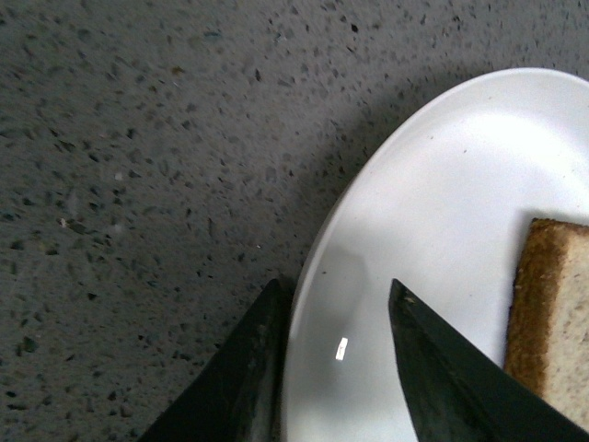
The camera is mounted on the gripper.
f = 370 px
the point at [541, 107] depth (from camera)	0.127 m
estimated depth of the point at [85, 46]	0.079 m
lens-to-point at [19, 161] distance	0.075 m
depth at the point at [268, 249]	0.096 m
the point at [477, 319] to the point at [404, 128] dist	0.072 m
